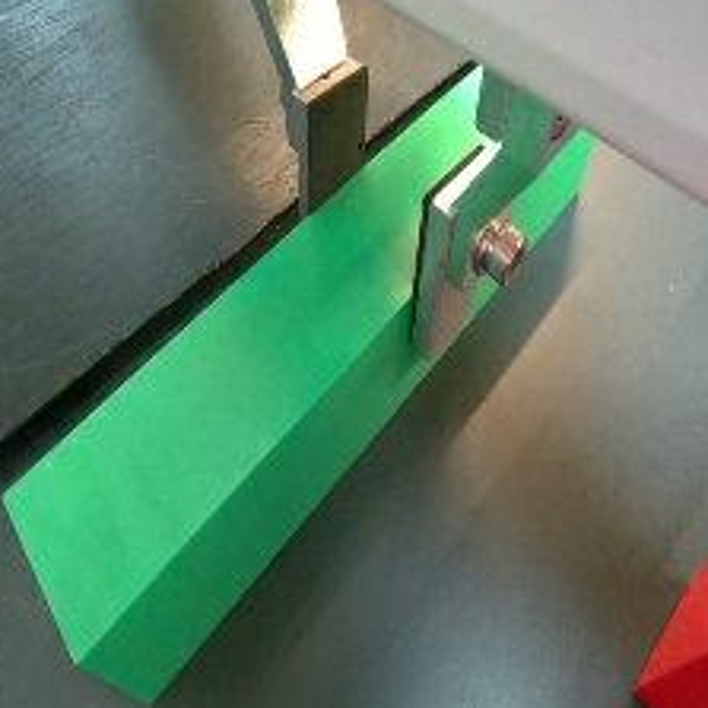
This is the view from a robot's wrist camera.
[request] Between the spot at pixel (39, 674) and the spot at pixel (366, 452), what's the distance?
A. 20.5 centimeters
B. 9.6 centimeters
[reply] B.
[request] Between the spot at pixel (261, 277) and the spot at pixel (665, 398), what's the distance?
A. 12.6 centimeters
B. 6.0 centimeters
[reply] A.
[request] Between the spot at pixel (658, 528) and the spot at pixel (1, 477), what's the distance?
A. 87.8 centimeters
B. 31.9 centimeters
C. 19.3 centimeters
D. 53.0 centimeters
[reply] C.
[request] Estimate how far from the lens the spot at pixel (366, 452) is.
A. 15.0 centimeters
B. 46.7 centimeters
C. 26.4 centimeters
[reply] A.
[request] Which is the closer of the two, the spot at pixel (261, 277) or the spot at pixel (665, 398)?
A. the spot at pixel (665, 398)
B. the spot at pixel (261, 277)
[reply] B.
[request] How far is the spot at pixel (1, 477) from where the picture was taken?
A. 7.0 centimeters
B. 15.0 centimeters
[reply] B.
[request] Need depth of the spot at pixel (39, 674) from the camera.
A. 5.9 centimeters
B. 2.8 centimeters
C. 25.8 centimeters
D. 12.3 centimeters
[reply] D.
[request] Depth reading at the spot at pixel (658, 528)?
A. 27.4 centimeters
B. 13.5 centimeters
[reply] B.
